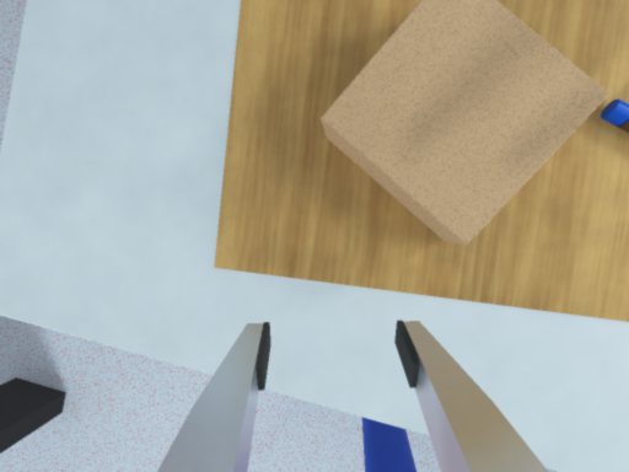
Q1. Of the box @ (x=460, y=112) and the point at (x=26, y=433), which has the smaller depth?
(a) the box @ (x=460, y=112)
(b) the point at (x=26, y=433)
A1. a

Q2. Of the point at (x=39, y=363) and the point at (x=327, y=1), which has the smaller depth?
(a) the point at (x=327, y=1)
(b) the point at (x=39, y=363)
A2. a

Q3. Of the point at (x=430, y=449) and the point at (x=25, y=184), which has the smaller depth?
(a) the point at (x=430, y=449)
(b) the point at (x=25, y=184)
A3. b

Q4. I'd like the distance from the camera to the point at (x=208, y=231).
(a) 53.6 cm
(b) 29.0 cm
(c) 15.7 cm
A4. b

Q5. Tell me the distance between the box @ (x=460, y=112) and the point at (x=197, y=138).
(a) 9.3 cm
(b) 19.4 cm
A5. b

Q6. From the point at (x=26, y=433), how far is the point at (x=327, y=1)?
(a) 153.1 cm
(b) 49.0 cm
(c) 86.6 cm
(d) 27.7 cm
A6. a

